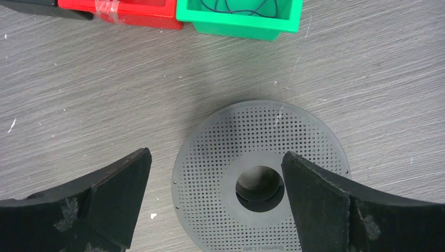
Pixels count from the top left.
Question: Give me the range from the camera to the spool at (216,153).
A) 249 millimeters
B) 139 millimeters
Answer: A) 249 millimeters

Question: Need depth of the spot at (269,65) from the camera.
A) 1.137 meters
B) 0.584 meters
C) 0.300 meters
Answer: C) 0.300 meters

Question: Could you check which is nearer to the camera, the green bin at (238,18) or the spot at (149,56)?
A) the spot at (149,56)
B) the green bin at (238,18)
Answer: B) the green bin at (238,18)

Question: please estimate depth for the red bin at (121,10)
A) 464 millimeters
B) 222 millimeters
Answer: B) 222 millimeters

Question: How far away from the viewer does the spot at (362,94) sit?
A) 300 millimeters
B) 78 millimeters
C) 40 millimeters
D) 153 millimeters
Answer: A) 300 millimeters

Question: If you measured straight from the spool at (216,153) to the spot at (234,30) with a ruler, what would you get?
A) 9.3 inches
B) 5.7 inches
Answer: B) 5.7 inches

